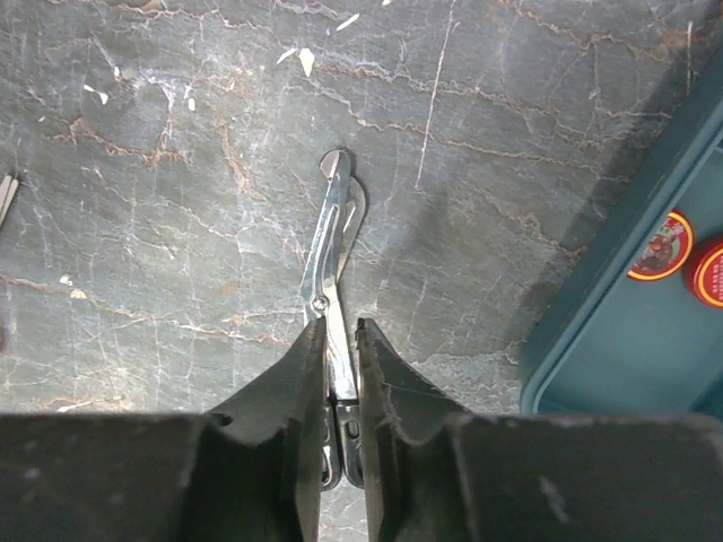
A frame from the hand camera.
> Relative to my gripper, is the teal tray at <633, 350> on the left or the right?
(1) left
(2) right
(2)
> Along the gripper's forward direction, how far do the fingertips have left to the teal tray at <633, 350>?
0.011 metres.
